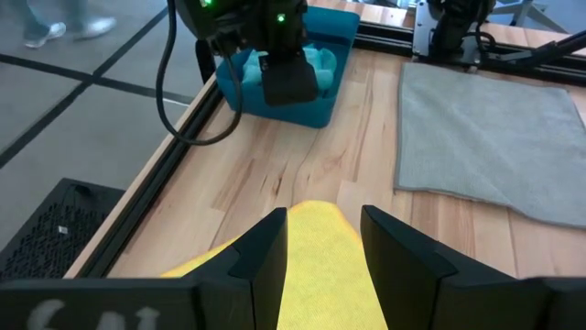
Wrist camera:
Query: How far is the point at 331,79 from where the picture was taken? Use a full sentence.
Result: The depth of the point at 331,79 is 48.5 cm.
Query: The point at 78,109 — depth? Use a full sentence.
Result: The distance from the camera to the point at 78,109 is 167.7 cm.
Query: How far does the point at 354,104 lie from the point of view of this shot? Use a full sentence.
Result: The point at 354,104 sits 50.5 cm from the camera.
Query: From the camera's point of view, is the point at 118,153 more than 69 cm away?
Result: Yes.
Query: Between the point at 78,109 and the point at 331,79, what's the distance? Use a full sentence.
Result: The Euclidean distance from the point at 78,109 to the point at 331,79 measures 177.5 cm.
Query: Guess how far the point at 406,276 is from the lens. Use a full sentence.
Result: The point at 406,276 appears at a camera distance of 7.1 cm.
